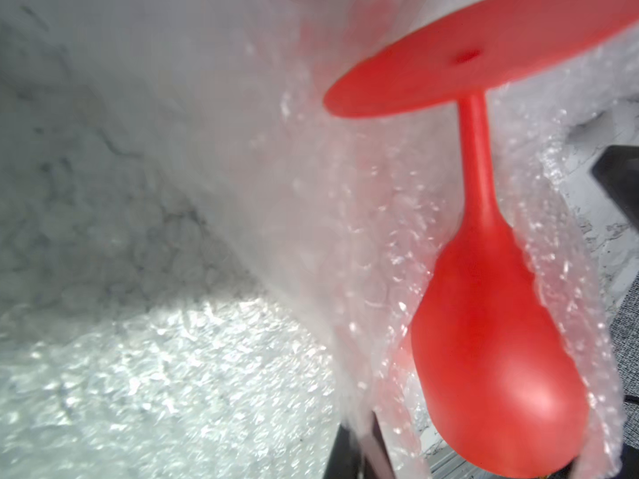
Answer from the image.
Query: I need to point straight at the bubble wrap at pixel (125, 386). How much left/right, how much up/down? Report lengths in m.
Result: left: 0.078, up: 0.005
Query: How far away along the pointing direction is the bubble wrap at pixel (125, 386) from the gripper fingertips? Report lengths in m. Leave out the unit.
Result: 0.010
